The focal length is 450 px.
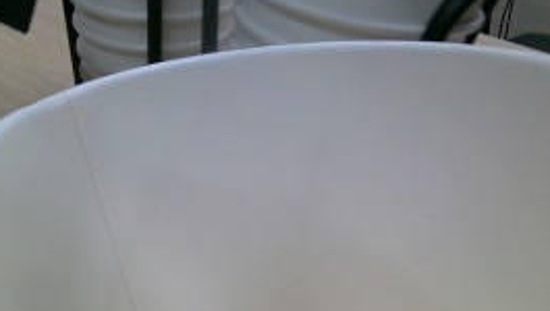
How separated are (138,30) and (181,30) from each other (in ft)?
0.06

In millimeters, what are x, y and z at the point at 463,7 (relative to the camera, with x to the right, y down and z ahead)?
(50, -40, 125)

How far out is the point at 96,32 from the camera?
19.9 centimetres

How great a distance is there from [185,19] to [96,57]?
0.170 feet

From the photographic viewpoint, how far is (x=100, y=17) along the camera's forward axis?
0.635 feet

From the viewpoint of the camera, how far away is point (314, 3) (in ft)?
0.44

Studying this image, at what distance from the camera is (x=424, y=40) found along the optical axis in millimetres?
130

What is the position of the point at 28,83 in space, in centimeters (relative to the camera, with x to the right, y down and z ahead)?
(-16.9, -4.9, 29.0)

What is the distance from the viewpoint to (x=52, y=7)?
400mm

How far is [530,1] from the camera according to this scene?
1333mm

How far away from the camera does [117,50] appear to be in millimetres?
197

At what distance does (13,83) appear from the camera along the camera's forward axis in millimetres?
288

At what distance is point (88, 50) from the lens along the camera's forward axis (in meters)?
0.21

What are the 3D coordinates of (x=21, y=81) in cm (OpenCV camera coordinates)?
(-17.4, -5.1, 29.1)
